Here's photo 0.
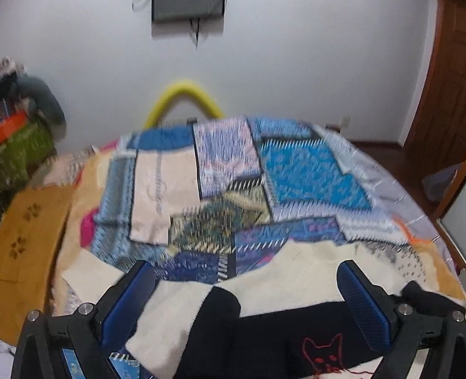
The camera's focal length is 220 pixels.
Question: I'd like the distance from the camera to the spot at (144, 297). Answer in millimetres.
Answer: Estimated at 93 mm.

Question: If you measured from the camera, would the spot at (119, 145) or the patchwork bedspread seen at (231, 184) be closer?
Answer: The patchwork bedspread seen at (231, 184) is nearer the lens.

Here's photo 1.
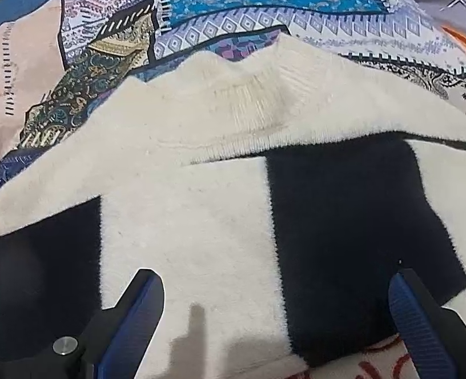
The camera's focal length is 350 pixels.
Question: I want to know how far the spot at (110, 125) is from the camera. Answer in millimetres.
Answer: Somewhere near 227 mm.

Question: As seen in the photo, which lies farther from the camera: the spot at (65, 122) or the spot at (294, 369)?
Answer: That would be the spot at (65, 122).

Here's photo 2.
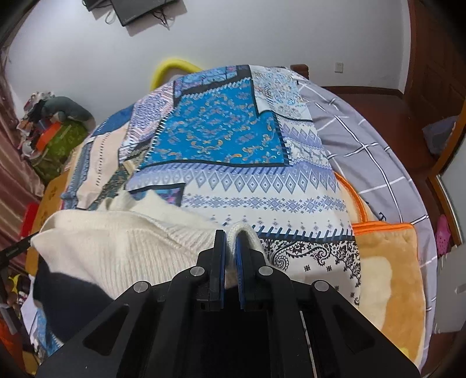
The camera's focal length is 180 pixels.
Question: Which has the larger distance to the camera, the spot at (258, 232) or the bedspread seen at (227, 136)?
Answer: Probably the bedspread seen at (227, 136).

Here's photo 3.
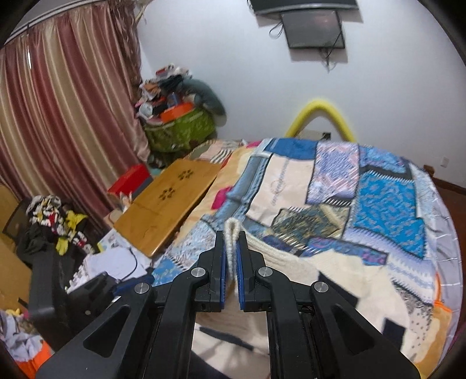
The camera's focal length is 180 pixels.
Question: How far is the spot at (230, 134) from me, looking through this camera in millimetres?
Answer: 1727 mm.

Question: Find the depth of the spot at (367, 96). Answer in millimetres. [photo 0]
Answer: Approximately 1485 mm.

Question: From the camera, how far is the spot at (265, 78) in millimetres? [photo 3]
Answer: Estimated at 1173 mm.

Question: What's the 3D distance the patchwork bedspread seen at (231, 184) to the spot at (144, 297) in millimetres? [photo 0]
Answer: That's roughly 421 mm.

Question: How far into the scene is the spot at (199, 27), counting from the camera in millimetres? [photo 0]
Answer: Its depth is about 1010 mm.

